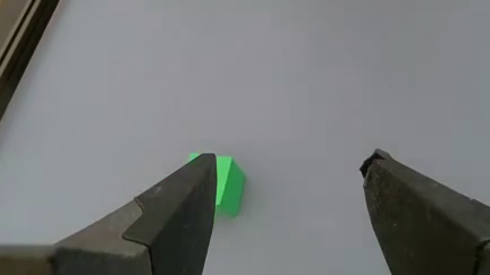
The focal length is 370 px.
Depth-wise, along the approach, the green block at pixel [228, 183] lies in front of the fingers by 4 inches.
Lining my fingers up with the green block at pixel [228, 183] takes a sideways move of 1 inch left.
